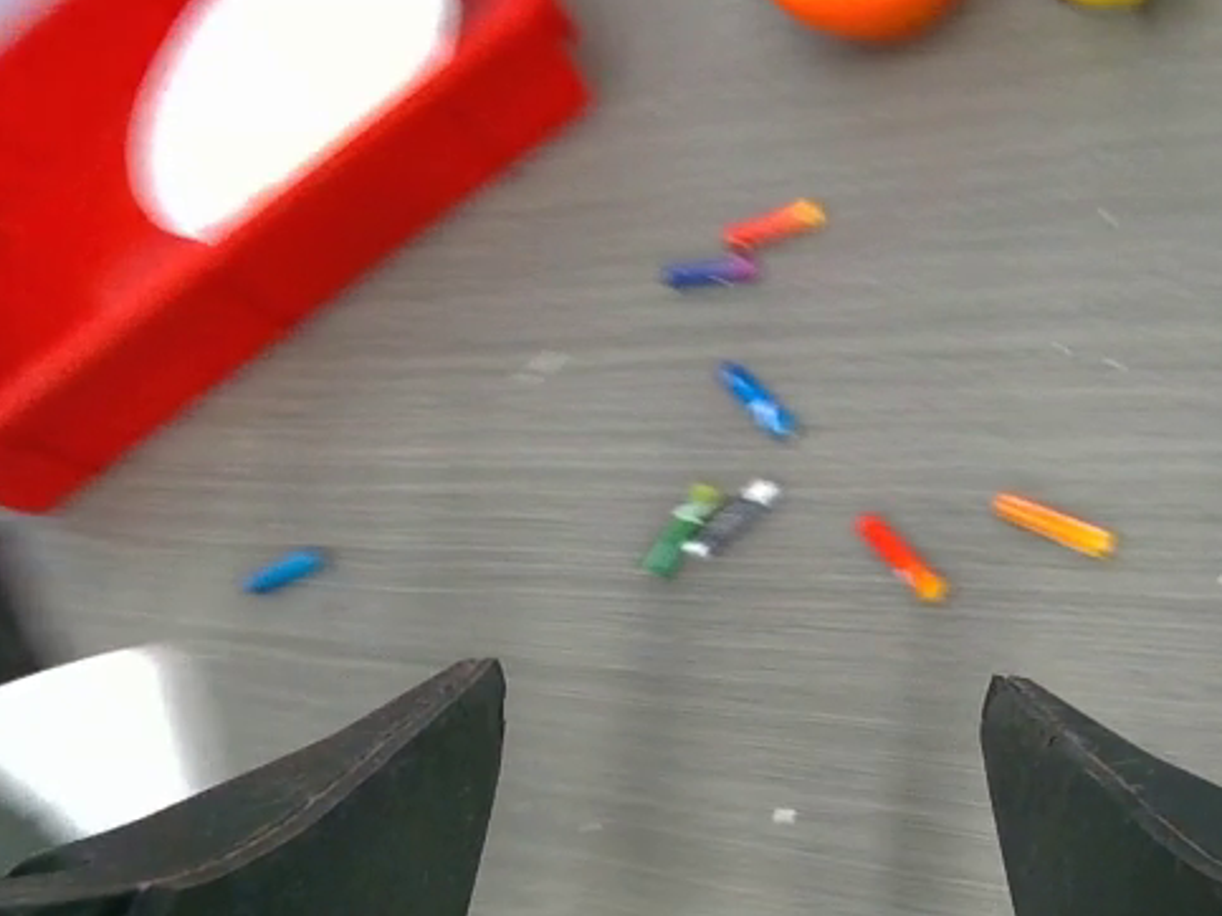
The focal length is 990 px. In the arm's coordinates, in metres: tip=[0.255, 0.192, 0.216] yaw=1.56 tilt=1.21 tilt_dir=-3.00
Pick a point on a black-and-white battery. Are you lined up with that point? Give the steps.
Black-and-white battery: pixel (734, 519)
Spot straight below the gripper: (979, 805)
Gap right in the image ≈ -0.088 m
Gap up in the image ≈ 0.112 m
Image right, in the arm's axes = (cos(yaw), sin(yaw)) = (cos(1.56), sin(1.56)) = (0.011, 1.000)
Image up, in the arm's axes = (-sin(yaw), cos(yaw)) = (-1.000, 0.011)
Move = gap right × image right + gap up × image up = -0.088 × (0.011, 1.000) + 0.112 × (-1.000, 0.011) = (-0.113, -0.087) m
Target = tip + move = (0.255, 0.192) + (-0.113, -0.087) = (0.142, 0.105) m
Length of the move = √((-0.113)² + (-0.087)²) = 0.143 m
Lined up (within 0.02 m)? 0.143 ≥ 0.02, so no
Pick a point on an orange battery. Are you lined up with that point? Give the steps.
Orange battery: pixel (1020, 512)
Spot straight below the gripper: (979, 805)
Gap right in the image ≈ 0.022 m
Gap up in the image ≈ 0.100 m
Image right, in the arm's axes = (cos(yaw), sin(yaw)) = (cos(1.56), sin(1.56)) = (0.011, 1.000)
Image up, in the arm's axes = (-sin(yaw), cos(yaw)) = (-1.000, 0.011)
Move = gap right × image right + gap up × image up = 0.022 × (0.011, 1.000) + 0.100 × (-1.000, 0.011) = (-0.100, 0.023) m
Target = tip + move = (0.255, 0.192) + (-0.100, 0.023) = (0.155, 0.215) m
Length of the move = √((-0.100)² + 0.023²) = 0.103 m
Lined up (within 0.02 m)? 0.103 ≥ 0.02, so no
